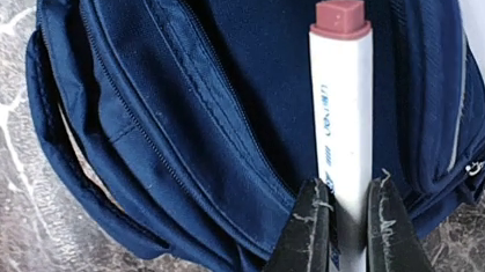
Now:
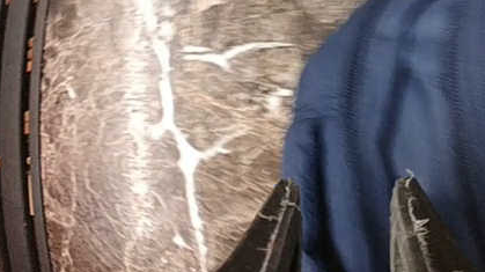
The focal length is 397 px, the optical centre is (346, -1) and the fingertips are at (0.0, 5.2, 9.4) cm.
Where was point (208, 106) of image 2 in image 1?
[6, 67]
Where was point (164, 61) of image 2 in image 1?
out of view
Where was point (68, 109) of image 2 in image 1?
out of view
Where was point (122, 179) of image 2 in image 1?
out of view
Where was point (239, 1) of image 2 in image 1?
out of view
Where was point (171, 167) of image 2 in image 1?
out of view
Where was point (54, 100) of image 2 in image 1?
out of view
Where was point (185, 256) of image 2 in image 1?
[20, 199]
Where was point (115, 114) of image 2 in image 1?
out of view
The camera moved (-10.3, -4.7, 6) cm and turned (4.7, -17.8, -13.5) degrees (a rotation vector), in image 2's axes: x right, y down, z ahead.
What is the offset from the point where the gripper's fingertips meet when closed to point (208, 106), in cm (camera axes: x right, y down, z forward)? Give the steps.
Same point in image 1: (6, 67)
Lens distortion: too large to triangulate
Estimated depth ≈ 23.5 cm
Right of the camera ≈ -8.7 cm
Down from the camera ≈ 6.8 cm
Offset = (right, down, depth) - fingertips = (-8.7, 6.8, 23.5) - (0.0, 5.2, 9.4) = (-8.7, 1.6, 14.1) cm
If I closed now, would that point be between the fingertips? no
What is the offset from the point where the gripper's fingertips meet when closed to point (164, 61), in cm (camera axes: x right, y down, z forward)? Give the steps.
Same point in image 1: out of view, so can't triangulate
Estimated depth ≈ 23.8 cm
Right of the camera ≈ -11.8 cm
Down from the camera ≈ 4.1 cm
Offset = (right, down, depth) - fingertips = (-11.8, 4.1, 23.8) - (0.0, 5.2, 9.4) = (-11.8, -1.1, 14.4) cm
If I closed now, would that point be between the fingertips? no
